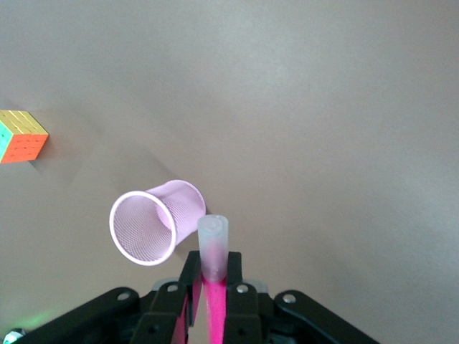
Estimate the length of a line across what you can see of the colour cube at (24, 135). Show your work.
Physical size ≈ 8.2 cm
Opposite edges: (24, 111), (24, 160)
Size in the image = 160 - 111 = 49 px
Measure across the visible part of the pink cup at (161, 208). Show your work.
Physical size ≈ 12.4 cm
Opposite edges: (120, 251), (187, 182)
Size in the image = sqrt((187 - 120)^2 + (251 - 182)^2) = 96 px
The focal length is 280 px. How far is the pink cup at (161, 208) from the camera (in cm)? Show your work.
Depth = focal length * physical size / size in the image = 280 * 12.4 / 96 = 36.2 cm
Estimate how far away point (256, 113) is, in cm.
35.4
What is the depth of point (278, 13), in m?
0.326
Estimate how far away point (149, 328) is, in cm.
8.7
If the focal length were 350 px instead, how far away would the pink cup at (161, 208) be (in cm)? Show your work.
Depth = focal length * physical size / size in the image = 350 * 12.4 / 96 = 45.2 cm
